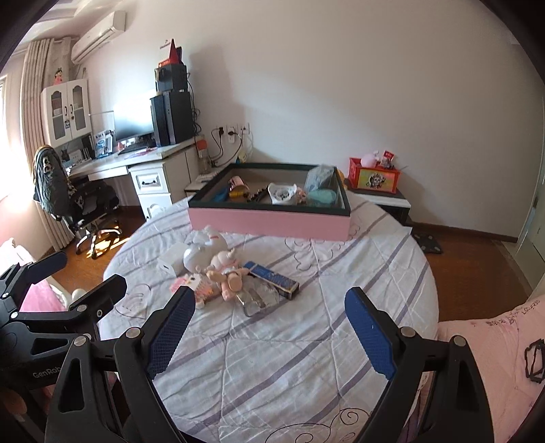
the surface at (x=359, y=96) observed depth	1.107 m
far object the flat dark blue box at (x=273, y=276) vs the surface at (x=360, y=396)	The flat dark blue box at (x=273, y=276)
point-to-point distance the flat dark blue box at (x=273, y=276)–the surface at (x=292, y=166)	0.340 m
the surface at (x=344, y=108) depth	1.179 m
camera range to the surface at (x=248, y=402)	0.141 m
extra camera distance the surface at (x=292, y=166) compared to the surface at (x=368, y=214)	0.114 m
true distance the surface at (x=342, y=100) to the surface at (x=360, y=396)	1.517 m
